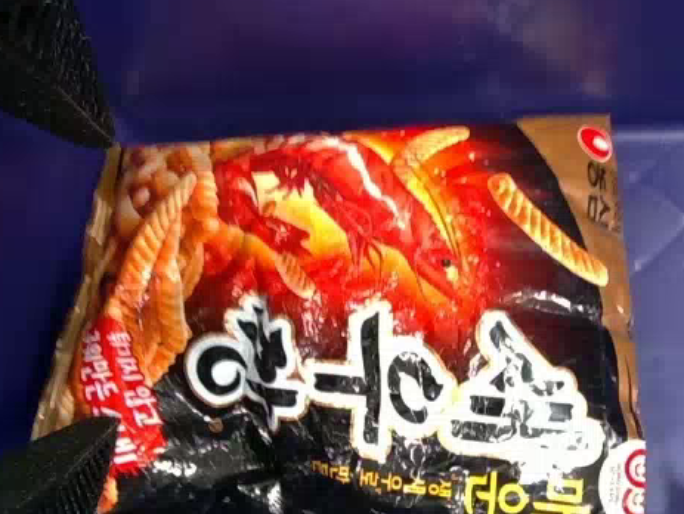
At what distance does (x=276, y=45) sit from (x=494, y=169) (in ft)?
0.274

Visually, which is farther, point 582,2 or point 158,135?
point 158,135

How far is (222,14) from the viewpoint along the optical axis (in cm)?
18.6

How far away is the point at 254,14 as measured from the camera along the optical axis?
185mm

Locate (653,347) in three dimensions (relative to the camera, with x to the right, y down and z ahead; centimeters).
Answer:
(11.1, 3.3, 20.6)

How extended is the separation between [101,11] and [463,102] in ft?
0.420

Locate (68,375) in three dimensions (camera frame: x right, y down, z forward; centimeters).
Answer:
(-9.1, 4.0, 19.1)

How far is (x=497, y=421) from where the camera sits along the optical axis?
174 mm

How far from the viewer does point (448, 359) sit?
17.9 cm

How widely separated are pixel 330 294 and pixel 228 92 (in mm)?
91

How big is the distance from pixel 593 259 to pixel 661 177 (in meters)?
0.063

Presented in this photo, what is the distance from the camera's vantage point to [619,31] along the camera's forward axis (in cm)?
18.4

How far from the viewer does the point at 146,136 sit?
0.243 meters

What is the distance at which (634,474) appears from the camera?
16.9 centimetres

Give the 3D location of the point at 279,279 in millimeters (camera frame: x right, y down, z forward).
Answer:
(-20, 8, 191)

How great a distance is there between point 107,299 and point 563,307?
14.8 centimetres

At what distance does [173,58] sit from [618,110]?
164 millimetres

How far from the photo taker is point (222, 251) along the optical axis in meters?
0.195

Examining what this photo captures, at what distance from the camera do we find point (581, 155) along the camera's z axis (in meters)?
0.201
